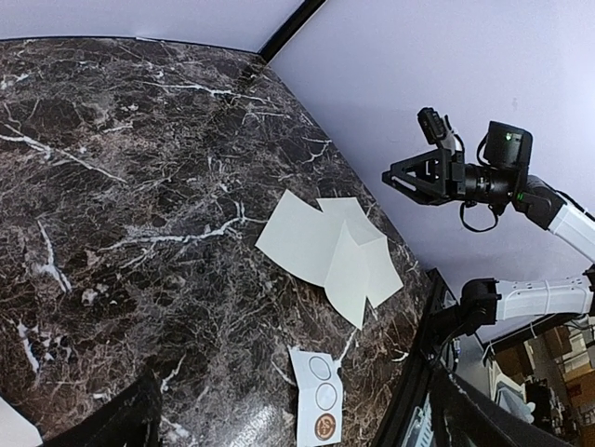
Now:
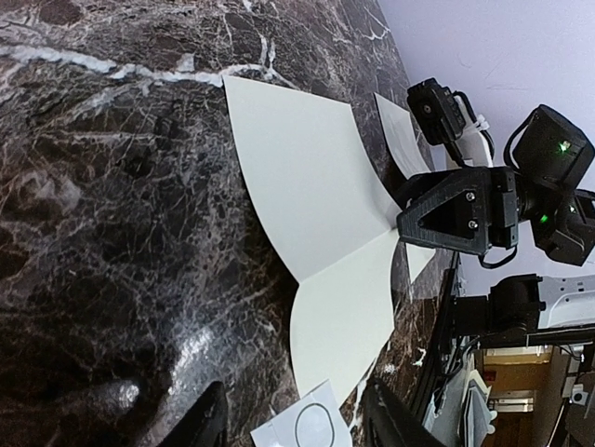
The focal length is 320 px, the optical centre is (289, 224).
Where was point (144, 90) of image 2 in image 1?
[195, 244]
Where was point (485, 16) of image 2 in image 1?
[395, 98]
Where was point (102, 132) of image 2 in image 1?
[187, 261]
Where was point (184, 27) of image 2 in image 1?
[202, 213]
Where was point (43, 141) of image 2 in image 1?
[169, 266]
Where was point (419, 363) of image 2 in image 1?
[401, 360]
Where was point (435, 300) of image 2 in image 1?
[411, 318]
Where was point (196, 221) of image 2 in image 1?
[224, 285]
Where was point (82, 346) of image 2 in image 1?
[192, 326]
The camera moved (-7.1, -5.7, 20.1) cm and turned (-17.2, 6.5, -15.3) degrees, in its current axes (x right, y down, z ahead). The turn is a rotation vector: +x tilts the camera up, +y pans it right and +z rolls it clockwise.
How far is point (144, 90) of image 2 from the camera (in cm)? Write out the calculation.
Same point in image 1: (195, 244)
Lens distortion: too large to triangulate
Depth ≈ 10.4 cm
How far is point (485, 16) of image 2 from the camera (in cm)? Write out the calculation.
Same point in image 1: (395, 98)
Lens distortion: too large to triangulate
Depth ≈ 39.9 cm
